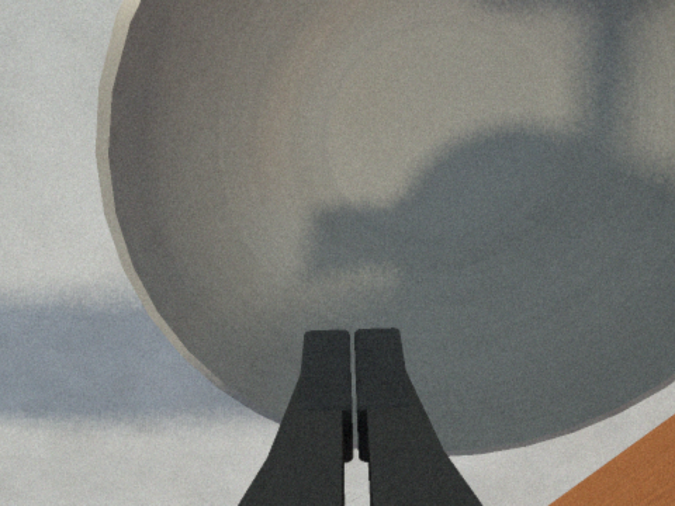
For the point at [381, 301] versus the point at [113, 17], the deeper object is the point at [381, 301].
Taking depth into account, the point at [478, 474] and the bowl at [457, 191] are 18 cm apart.
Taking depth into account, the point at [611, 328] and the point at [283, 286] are 12 cm apart.
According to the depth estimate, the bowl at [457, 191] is 20 cm from the camera.
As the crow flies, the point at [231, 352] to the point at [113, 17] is 12 cm.
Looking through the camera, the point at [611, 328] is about 19 cm away.
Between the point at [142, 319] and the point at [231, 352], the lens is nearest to the point at [231, 352].
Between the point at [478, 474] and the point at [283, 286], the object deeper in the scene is the point at [478, 474].
